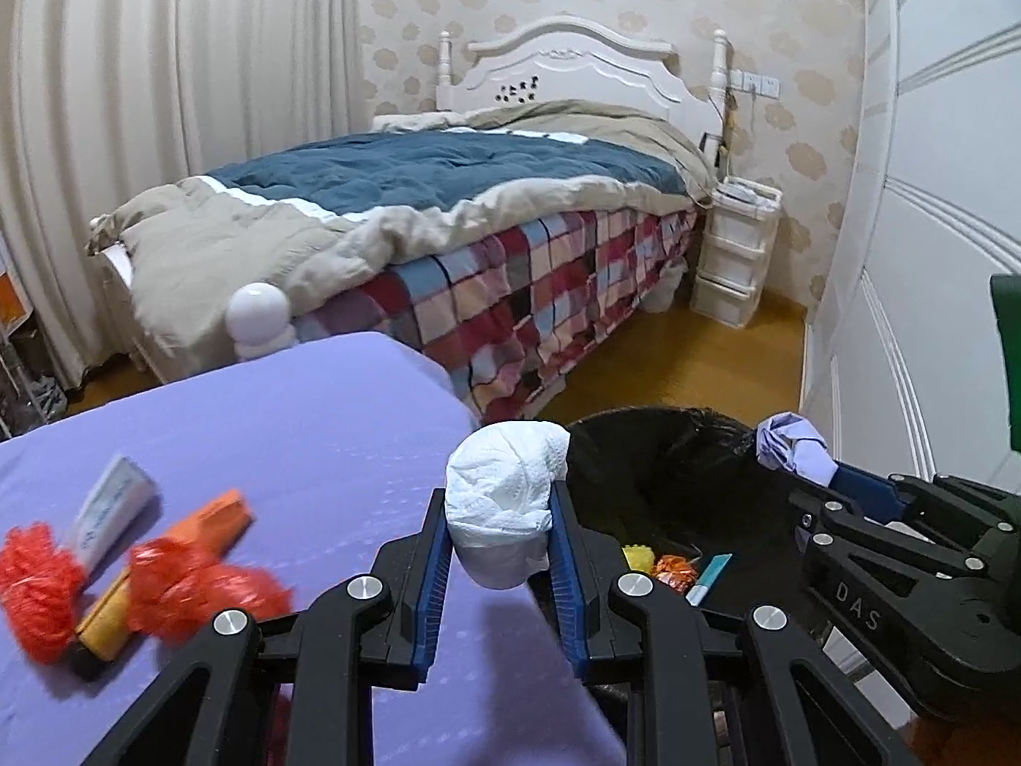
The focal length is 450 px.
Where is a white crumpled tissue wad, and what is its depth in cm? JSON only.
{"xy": [503, 496], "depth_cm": 10.9}
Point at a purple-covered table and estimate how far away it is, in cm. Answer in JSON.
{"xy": [236, 426], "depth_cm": 26.2}
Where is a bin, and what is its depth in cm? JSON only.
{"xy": [675, 455], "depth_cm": 39.7}
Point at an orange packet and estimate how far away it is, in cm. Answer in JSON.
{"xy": [214, 521], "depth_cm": 18.5}
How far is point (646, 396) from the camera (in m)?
1.31
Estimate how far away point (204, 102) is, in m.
1.31
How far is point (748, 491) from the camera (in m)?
0.36
